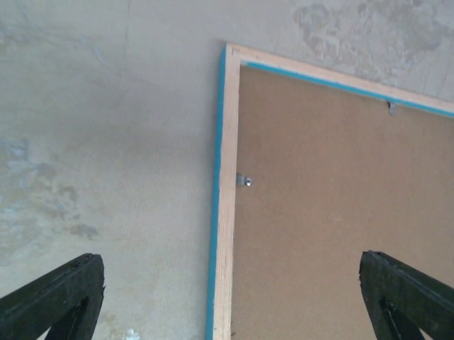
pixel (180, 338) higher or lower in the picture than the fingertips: lower
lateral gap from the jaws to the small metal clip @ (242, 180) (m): 0.010 right
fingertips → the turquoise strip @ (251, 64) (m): 0.217
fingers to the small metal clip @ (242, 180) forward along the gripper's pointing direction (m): 0.142
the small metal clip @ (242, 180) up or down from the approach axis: down
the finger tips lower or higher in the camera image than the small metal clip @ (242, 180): lower
